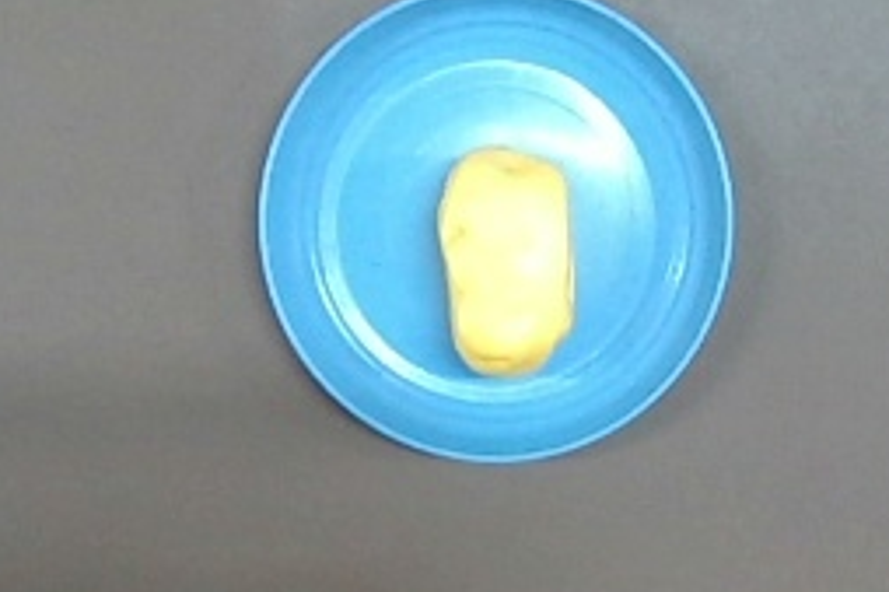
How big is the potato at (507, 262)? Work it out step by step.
Physical span ≈ 9.2 cm
Opposite edges: (498, 147), (517, 377)
Apparent span = √((517 − 498)² + (377 − 147)²) = 231 px
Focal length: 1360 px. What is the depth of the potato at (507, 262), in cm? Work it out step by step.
Depth = focal length × physical span / apparent span = 1360 × 9.2 / 231 = 54.2 cm
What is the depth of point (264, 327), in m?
0.596
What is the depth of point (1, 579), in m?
0.622
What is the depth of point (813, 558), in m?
0.615
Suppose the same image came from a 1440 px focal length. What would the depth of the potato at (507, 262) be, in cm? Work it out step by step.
Depth = focal length × physical span / apparent span = 1440 × 9.2 / 231 = 57.4 cm
